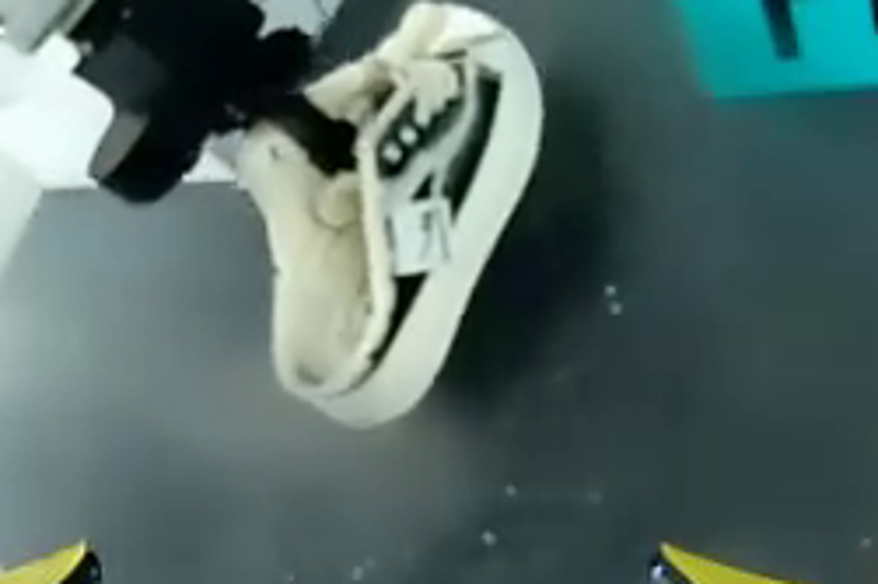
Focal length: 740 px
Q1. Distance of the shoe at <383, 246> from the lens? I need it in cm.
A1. 34.8

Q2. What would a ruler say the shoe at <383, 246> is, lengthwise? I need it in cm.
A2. 21.9

